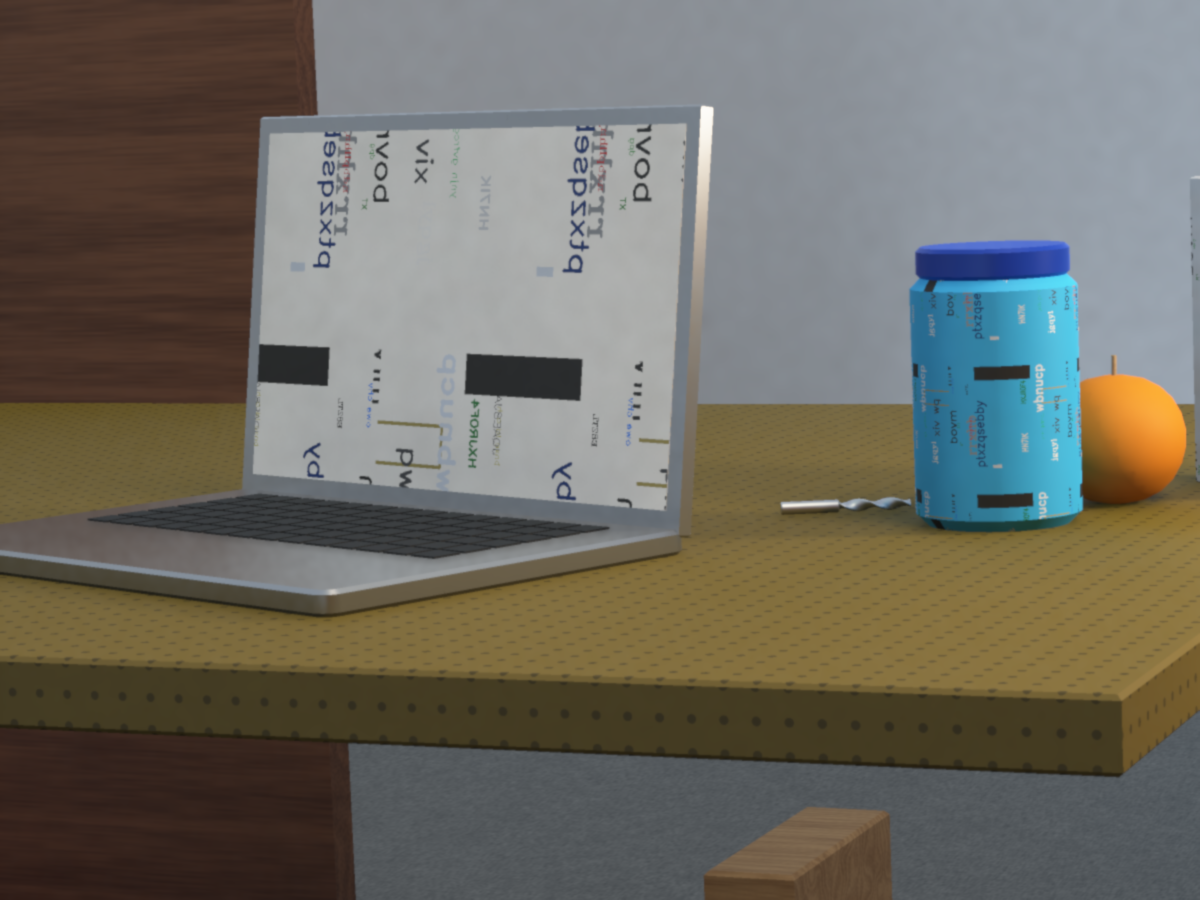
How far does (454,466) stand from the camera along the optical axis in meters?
1.708

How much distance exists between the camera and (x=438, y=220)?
1721 millimetres

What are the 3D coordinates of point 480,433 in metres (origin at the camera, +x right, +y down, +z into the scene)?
(-0.059, -0.008, 1.695)

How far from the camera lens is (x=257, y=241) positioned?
1825 millimetres

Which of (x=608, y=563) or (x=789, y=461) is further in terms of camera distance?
(x=789, y=461)

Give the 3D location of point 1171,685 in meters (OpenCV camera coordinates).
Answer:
(0.214, 0.088, 1.276)

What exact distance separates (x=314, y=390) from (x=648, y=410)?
0.810 ft

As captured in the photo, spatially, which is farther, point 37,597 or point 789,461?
point 789,461

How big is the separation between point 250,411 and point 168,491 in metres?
0.129

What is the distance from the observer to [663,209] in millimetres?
1608

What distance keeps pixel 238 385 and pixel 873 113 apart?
367.2 centimetres

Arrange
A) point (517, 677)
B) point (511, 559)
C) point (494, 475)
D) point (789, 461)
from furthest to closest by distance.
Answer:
point (789, 461), point (494, 475), point (511, 559), point (517, 677)

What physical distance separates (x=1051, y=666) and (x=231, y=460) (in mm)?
905

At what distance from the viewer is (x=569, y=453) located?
1.649 m

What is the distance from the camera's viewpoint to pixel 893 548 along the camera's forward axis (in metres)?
1.592

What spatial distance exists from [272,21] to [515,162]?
1125 millimetres

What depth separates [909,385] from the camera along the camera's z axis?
646.1cm

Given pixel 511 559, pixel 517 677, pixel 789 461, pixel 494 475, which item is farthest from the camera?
pixel 789 461

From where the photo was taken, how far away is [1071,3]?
6730 millimetres

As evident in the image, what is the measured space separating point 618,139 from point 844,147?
471.1 centimetres

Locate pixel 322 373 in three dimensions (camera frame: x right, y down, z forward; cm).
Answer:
(-14.5, -4.0, 178.3)

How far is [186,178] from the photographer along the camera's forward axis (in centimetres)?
281.2

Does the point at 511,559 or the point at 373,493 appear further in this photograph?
the point at 373,493
